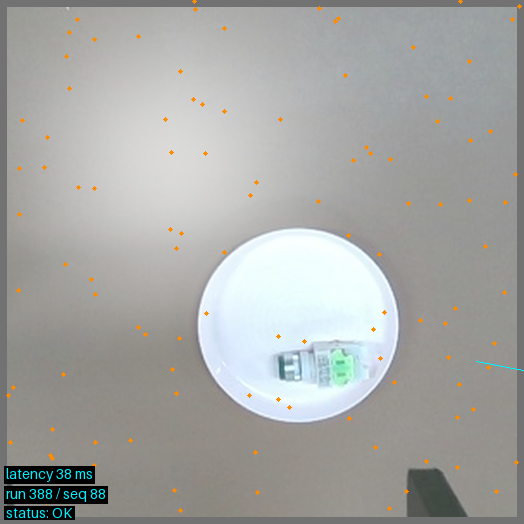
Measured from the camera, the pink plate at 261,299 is 62 cm away.
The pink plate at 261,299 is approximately 18 cm in width.
